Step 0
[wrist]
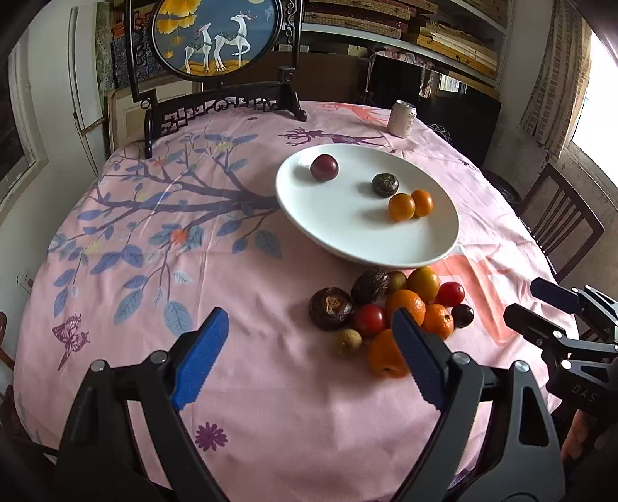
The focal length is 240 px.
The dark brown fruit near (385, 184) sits 32.0 cm from the camera.
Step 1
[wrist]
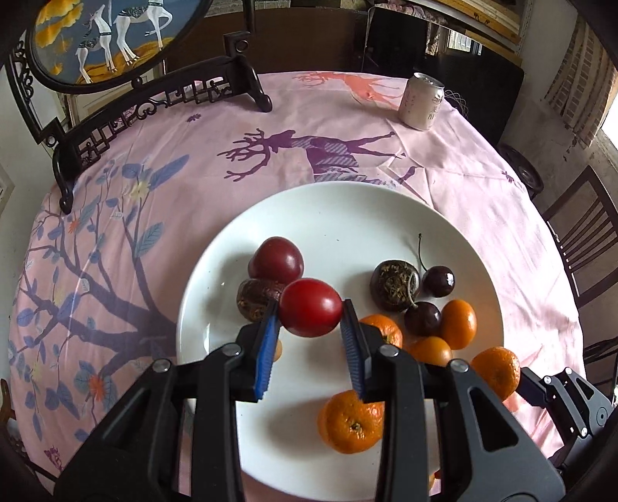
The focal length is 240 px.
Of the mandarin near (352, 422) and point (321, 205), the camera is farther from point (321, 205).
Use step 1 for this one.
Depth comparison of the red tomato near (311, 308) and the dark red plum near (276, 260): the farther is the dark red plum.
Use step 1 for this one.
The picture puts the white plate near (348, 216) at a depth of 21.1 cm.
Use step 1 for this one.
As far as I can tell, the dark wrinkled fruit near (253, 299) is 14.3 cm from the camera.
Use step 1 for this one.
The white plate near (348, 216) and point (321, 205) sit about 2.7 cm from each other.
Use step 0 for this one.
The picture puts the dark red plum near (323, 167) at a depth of 32.0 cm.
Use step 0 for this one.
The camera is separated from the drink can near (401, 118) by 49.6 cm.
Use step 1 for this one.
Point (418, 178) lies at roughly 25.5 cm from the camera.
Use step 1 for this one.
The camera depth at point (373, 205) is 21.0 cm.
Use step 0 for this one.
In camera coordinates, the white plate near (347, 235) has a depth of 27.6 cm.
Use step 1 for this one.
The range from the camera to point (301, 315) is 10.3 cm.
